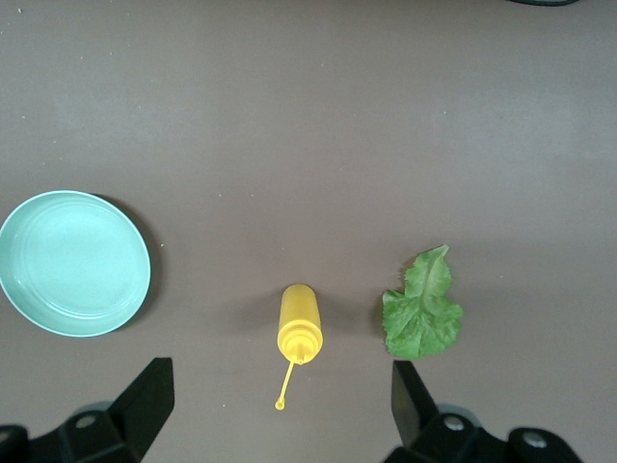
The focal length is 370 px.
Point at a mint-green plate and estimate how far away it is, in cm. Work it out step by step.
Location: (75, 260)
Edge pixels: (75, 191), (75, 336)
Size in the image = 336 − 191 = 145 px
True size ≈ 19.7 cm
Depth = focal length × true size ÷ size in the image = 370 × 19.7 ÷ 145 = 50.3 cm
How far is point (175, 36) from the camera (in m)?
0.463
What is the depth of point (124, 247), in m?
0.502
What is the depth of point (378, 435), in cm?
57.3
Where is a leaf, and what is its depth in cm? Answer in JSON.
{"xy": [420, 318], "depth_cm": 53.0}
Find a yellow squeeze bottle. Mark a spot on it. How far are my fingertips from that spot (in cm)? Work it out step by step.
Where the fingertips would meet: pixel (286, 368), depth ≈ 16.4 cm
Yellow squeeze bottle: pixel (301, 338), depth ≈ 38.1 cm
Forward = object depth − fingertip depth = 38.1 − 16.4 = 21.7 cm
Right of the fingertips ≈ 0.1 cm
Down from the fingertips ≈ 4.8 cm
Straight-line distance = √(forward² + right² + down²) = √(21.7² + 0.1² + 4.8²) = 22.2 cm
